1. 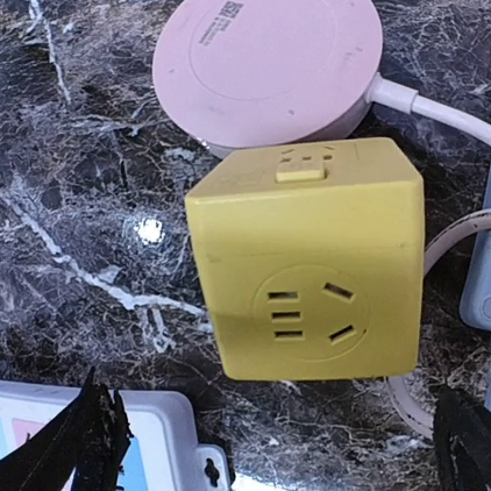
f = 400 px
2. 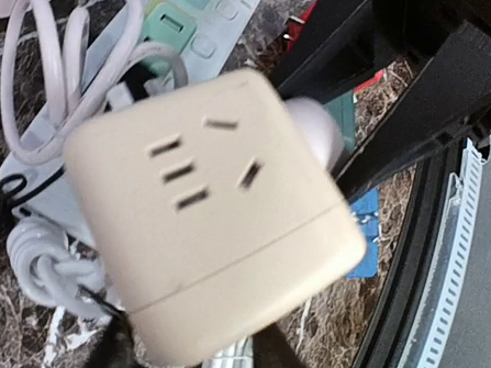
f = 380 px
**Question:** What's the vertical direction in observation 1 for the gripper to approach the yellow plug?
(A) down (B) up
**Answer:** B

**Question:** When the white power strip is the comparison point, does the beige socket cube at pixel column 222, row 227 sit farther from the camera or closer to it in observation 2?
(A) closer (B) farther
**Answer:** A

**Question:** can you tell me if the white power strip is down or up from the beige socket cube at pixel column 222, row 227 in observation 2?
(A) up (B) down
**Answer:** A

